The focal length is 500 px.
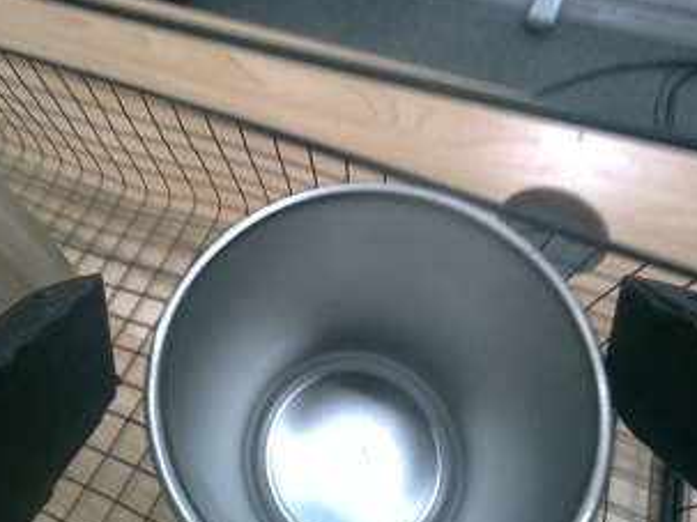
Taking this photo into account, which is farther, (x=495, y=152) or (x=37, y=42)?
(x=37, y=42)

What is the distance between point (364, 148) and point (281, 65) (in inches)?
3.27

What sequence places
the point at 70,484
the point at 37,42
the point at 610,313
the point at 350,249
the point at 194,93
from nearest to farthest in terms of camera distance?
the point at 350,249 < the point at 70,484 < the point at 610,313 < the point at 194,93 < the point at 37,42

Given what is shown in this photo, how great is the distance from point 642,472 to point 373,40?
1.32 meters

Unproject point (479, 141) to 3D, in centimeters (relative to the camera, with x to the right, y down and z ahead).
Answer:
(6.9, -6.3, 27.0)

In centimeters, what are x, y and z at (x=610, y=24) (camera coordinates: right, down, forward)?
(69.2, -62.9, 137.3)

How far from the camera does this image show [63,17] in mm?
321

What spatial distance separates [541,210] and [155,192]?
0.621ft

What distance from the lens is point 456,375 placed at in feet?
0.38

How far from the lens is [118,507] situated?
0.17 m

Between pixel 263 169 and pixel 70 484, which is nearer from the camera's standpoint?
pixel 70 484

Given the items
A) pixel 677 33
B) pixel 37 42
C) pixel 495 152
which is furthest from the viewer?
pixel 677 33

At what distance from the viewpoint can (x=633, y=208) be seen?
0.25m

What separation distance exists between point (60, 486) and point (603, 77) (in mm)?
1420

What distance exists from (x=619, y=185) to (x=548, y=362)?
19.0 centimetres

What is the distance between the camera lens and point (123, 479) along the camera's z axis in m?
0.18

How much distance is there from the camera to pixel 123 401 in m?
0.19

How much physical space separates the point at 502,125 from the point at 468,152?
0.095 ft

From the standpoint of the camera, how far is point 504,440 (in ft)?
0.36

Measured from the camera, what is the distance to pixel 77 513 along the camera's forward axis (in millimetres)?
170

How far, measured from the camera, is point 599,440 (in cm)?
8.1

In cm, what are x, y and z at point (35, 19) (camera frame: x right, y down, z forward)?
(-21.1, -16.3, 32.0)

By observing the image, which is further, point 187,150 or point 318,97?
point 318,97
